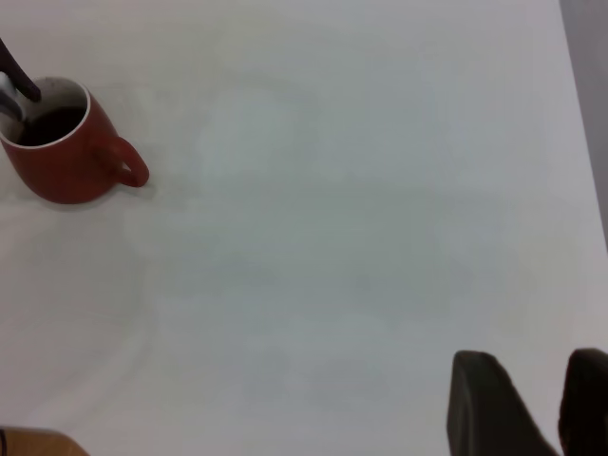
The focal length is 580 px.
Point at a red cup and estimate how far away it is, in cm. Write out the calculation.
Position in the image: (70, 170)
Edges: (25, 184), (108, 118)
Apparent size = sqrt((108 - 25)^2 + (184 - 118)^2) = 106 px
Actual size: about 9.8 cm
Distance = focal length * actual size / apparent size = 580 * 9.8 / 106 = 53.6 cm
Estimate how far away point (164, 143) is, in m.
0.588
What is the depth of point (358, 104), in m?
0.618
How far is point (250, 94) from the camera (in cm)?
62.2
